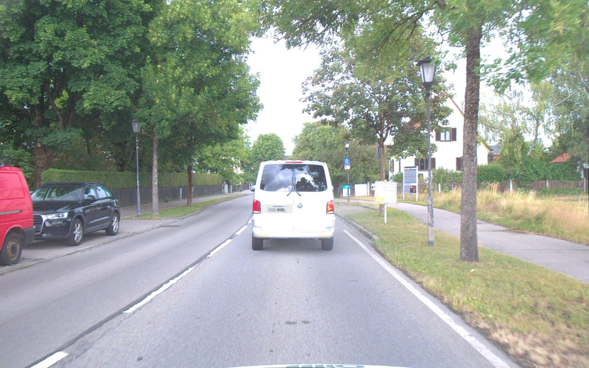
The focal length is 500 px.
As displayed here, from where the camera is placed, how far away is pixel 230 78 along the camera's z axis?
2319 cm

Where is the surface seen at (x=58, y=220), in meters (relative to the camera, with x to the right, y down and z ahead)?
(-5.92, 0.94, 12.19)

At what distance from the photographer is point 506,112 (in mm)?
39588

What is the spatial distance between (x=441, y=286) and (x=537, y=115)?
119ft

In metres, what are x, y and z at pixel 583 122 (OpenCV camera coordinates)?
(22.28, -4.38, 38.86)

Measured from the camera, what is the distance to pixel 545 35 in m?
5.71

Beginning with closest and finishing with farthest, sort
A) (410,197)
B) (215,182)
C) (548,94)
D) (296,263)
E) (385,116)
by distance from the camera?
(296,263) → (385,116) → (410,197) → (548,94) → (215,182)

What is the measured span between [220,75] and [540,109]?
27.7 m

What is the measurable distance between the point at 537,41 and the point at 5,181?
9486 millimetres

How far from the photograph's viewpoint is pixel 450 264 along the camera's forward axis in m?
8.62

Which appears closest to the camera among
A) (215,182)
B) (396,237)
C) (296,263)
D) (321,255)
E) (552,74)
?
(552,74)

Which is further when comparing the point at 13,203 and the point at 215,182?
the point at 215,182

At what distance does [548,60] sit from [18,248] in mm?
9790

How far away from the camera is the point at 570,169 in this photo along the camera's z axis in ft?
135

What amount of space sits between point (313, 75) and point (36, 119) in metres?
13.4

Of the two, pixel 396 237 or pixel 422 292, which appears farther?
pixel 396 237

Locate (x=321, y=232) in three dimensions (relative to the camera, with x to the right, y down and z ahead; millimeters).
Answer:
(471, 1024, 10286)

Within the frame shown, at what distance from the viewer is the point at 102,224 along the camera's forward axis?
14282mm

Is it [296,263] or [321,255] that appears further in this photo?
[321,255]

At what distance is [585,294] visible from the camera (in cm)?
670

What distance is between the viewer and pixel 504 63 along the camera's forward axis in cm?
612

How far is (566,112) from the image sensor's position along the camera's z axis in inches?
1692

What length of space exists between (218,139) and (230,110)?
775 cm
